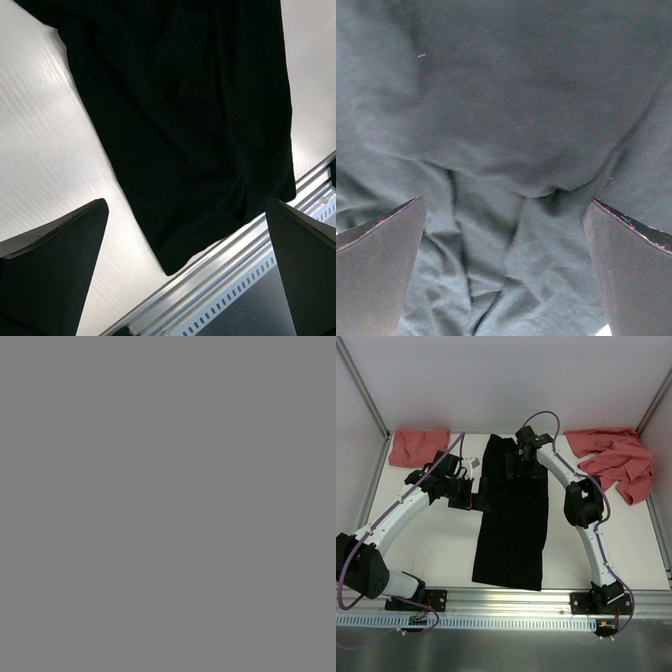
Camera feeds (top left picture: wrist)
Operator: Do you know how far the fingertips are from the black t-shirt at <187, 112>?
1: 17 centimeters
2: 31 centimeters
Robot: 1
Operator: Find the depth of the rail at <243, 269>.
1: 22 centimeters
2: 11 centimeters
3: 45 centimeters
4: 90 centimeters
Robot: 3
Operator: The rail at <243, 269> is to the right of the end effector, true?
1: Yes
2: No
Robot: 1
